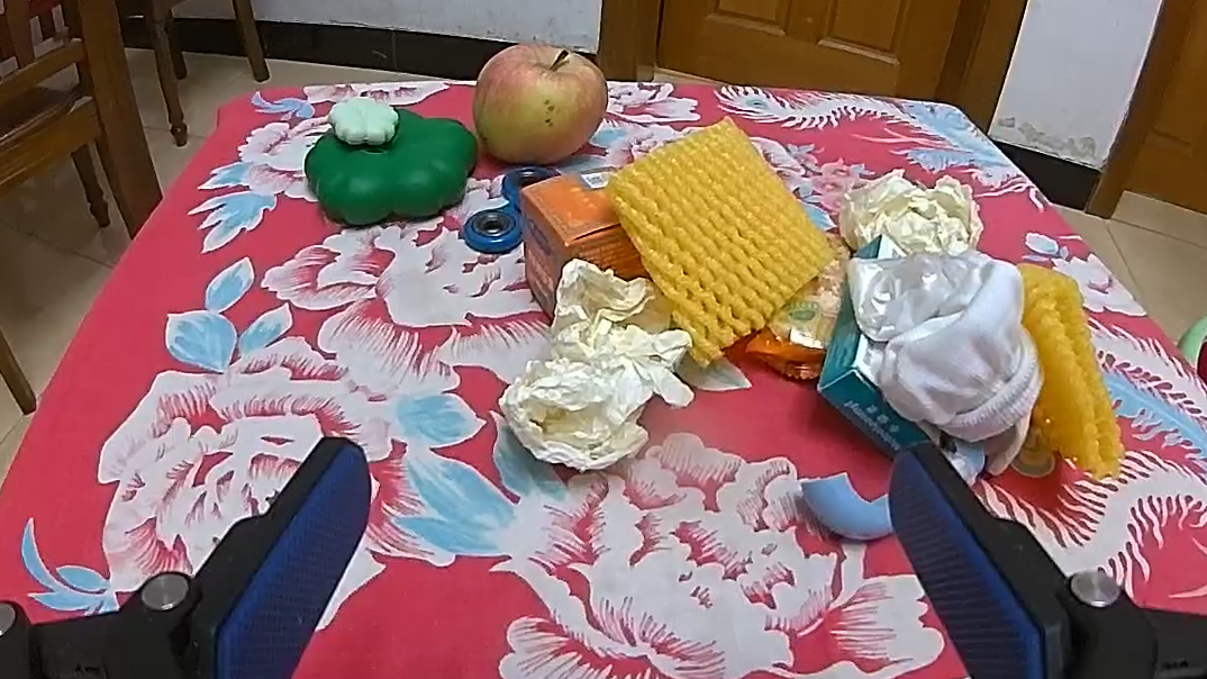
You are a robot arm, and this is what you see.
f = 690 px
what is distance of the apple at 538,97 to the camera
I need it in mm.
roughly 348 millimetres

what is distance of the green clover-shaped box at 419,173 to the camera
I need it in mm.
roughly 334 millimetres

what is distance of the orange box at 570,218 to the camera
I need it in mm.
roughly 260 millimetres

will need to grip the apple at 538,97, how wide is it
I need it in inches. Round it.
roughly 3 inches

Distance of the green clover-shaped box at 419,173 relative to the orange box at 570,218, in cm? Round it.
roughly 11 centimetres

